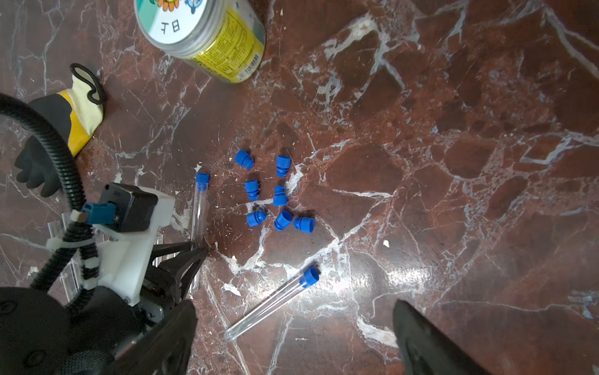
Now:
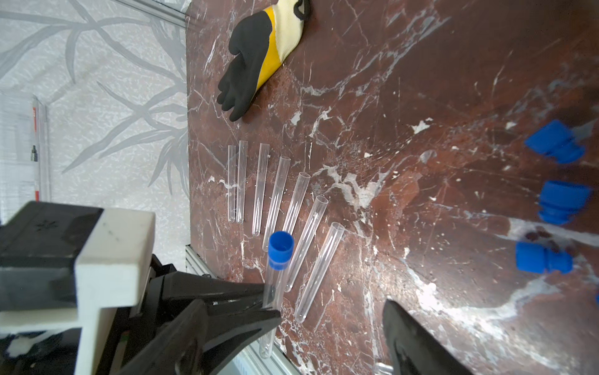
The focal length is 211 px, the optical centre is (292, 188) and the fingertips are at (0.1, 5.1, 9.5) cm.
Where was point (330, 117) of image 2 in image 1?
[145, 172]
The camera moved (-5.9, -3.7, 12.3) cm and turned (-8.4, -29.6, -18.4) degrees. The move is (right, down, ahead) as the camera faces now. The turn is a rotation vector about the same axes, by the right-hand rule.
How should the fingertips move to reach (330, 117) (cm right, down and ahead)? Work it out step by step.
Match in image 1: (145, 172)
Lens distortion: small
Corrected for the turn = (145, 172) rotated by (8.4, 29.6, 18.4) degrees = (284, 122)
Disparity in x = 284 - 330 = -46 px
Pixels from centre = 284 - 292 = -8 px
Depth = (focal length * move right - pixels from centre * move ahead) / disparity = (211 * (-5.9) - (-8) * 12.3) / (-46) = (-1244.9 - (-98.4)) / (-46) = -1146.5 / (-46) = 24.9 cm
Right of the camera ≈ 4.5 cm
Down from the camera ≈ -7.8 cm
Offset = (right, down, depth) - fingertips = (4.5, -7.8, 24.9) - (0.1, 5.1, 9.5) = (4.4, -12.9, 15.4) cm
Between the fingers? no
